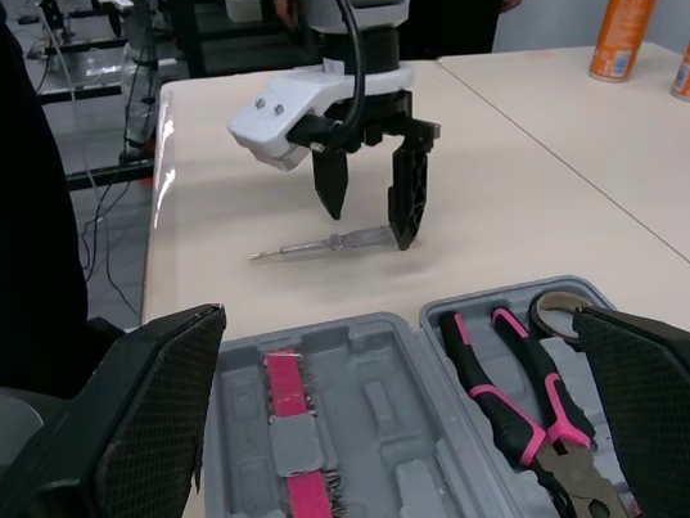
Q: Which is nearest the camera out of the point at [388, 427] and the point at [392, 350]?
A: The point at [388, 427], by the look of it.
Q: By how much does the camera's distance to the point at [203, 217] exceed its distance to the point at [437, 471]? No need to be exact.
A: 20cm.
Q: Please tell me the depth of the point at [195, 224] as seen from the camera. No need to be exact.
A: I'd estimate 42cm.
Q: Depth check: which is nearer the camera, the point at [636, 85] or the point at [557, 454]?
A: The point at [557, 454] is in front.
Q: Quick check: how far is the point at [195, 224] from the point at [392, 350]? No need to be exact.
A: Roughly 21cm.
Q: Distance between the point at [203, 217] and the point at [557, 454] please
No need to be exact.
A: I get 32cm.
